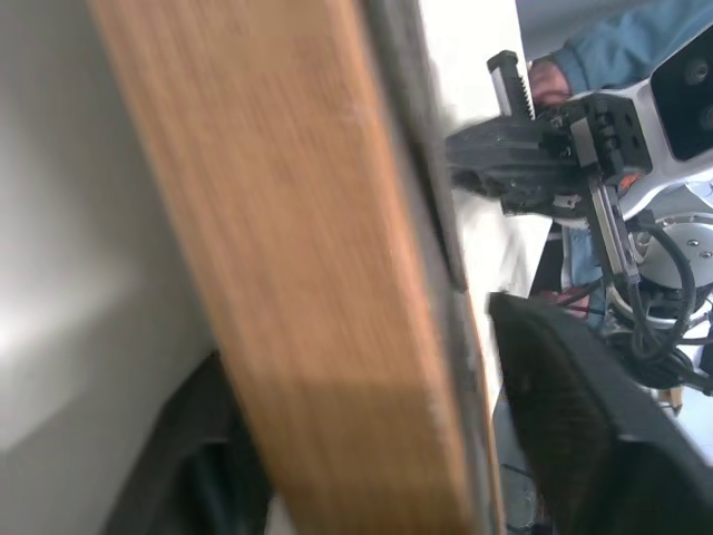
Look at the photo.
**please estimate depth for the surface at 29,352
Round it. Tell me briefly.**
Depth: 6 centimetres.

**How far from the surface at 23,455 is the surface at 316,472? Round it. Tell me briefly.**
I get 4 centimetres.

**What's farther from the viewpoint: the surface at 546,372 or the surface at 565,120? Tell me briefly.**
The surface at 565,120 is further.

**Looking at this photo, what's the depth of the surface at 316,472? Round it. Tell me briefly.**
It's 6 centimetres away.

